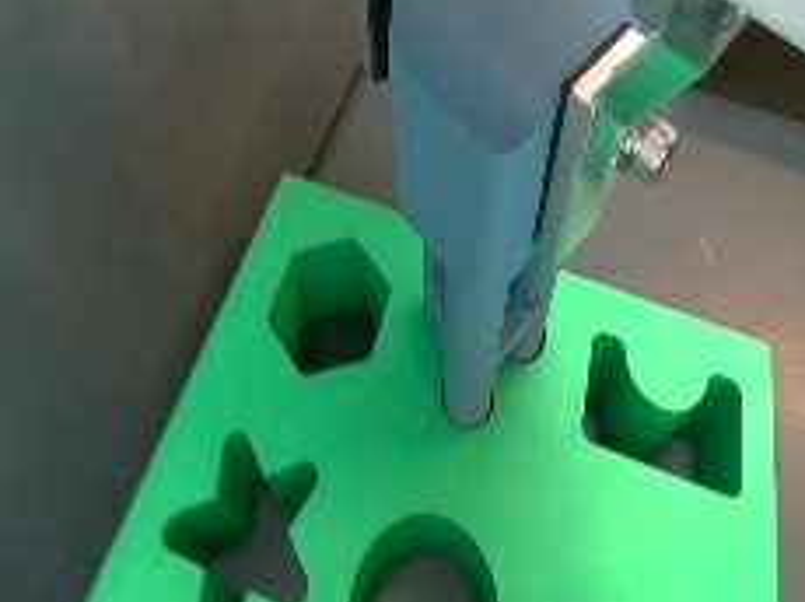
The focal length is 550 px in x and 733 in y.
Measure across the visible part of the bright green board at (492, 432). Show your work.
True size ≈ 24.1 cm
Edge pixels: (166, 432), (771, 432)
Apparent size = 771 - 166 = 605 px
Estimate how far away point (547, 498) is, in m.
0.206
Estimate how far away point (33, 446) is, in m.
0.221
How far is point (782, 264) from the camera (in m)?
0.313
